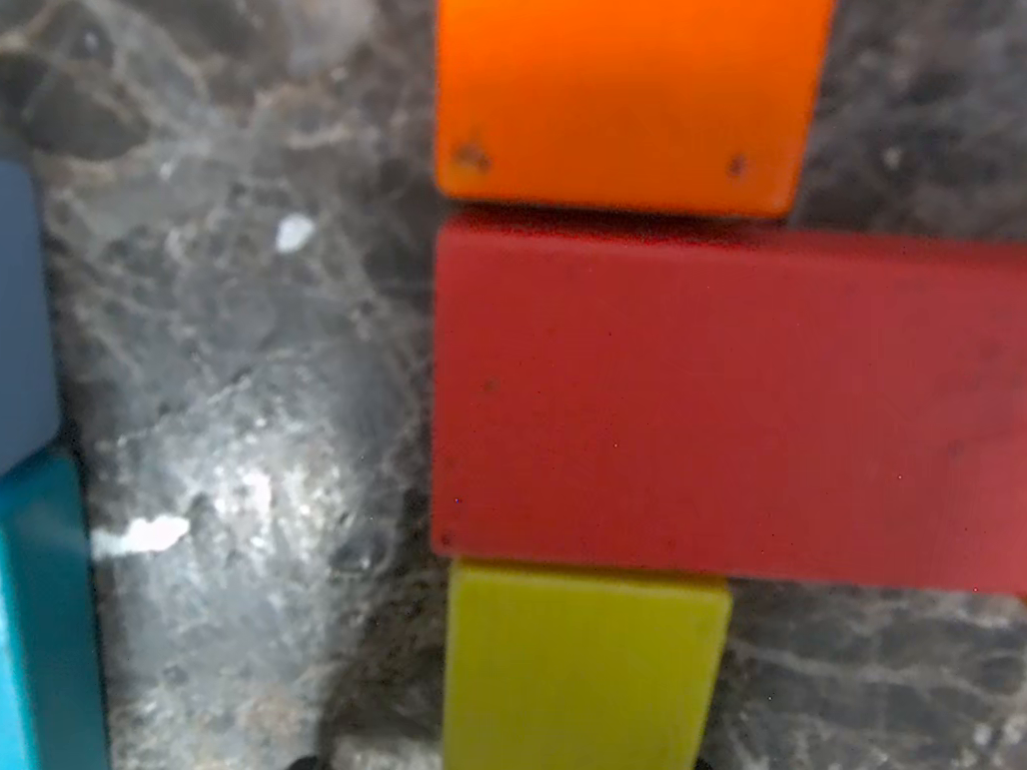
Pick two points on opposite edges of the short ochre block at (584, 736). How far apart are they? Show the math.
True size ≈ 2.9 cm
Opposite edges: (444, 728), (698, 743)
Size in the image = sqrt((698 - 444)^2 + (743 - 728)^2) = 254 px
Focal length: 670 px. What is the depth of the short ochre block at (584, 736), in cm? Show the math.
Depth = focal length * true size / size in the image = 670 * 2.9 / 254 = 7.6 cm
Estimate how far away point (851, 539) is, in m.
0.065
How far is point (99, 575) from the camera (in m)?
0.088
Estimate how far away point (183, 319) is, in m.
0.075
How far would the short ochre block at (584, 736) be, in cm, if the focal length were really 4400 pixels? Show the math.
Depth = focal length * true size / size in the image = 4400 * 2.9 / 254 = 50.2 cm
